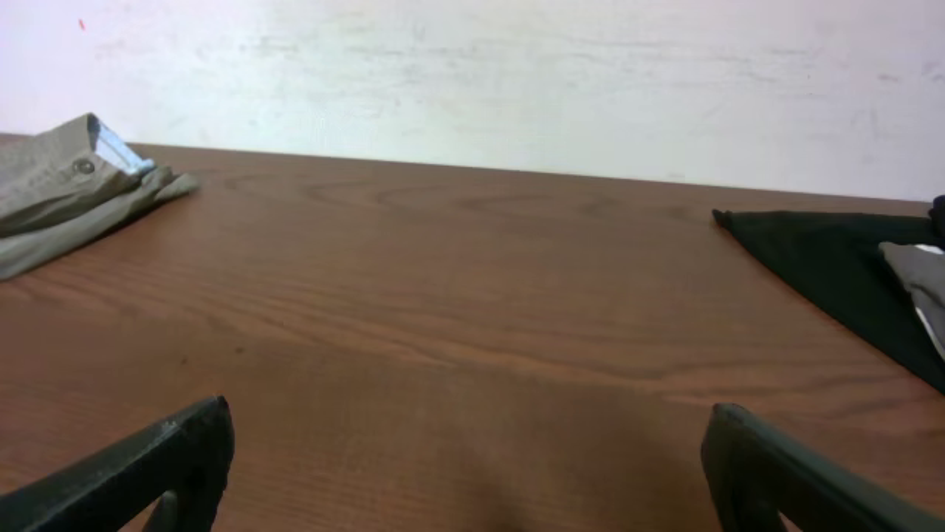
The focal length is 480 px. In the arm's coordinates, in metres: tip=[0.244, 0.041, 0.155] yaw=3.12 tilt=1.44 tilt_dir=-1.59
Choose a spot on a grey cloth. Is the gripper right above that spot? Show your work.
Grey cloth: pixel (917, 265)
Where the gripper would land: below the image
Gap right in the image ≈ 0.339 m
Gap up in the image ≈ 0.249 m
Image right, in the arm's axes = (cos(yaw), sin(yaw)) = (cos(3.12), sin(3.12)) = (-1.000, 0.022)
Image up, in the arm's axes = (-sin(yaw), cos(yaw)) = (-0.022, -1.000)
Move = gap right × image right + gap up × image up = 0.339 × (-1.000, 0.022) + 0.249 × (-0.022, -1.000) = (-0.344, -0.242) m
Target = tip + move = (0.244, 0.041) + (-0.344, -0.242) = (-0.100, -0.201) m
Distance to move = √((-0.344)² + (-0.242)²) = 0.421 m
Lined up (within 0.02 m)? 0.421 ≥ 0.02, so no
